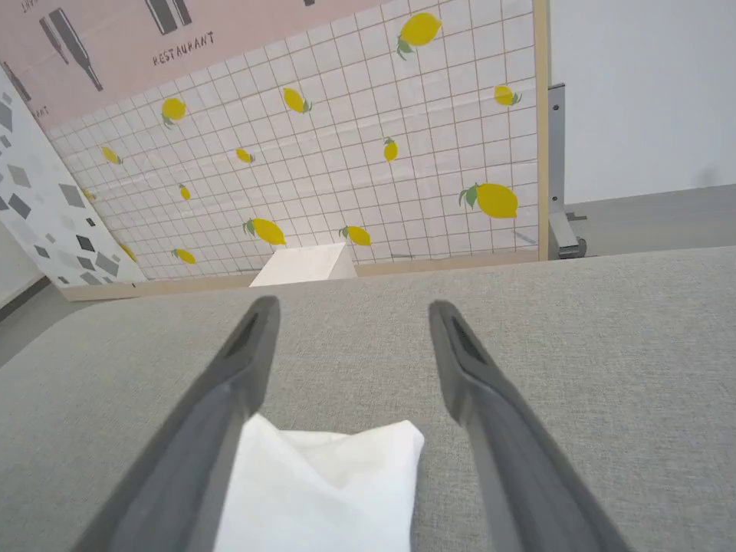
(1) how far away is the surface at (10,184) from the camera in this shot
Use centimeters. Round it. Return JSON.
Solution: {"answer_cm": 116}
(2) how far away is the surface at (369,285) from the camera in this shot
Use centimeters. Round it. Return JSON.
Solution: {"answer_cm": 42}
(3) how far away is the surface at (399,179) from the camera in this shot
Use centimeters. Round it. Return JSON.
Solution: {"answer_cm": 87}
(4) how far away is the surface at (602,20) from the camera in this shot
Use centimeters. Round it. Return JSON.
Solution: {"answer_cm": 77}
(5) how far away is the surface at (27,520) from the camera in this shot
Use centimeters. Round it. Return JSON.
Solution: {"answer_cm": 26}
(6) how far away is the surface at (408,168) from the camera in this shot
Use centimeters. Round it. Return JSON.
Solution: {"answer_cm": 85}
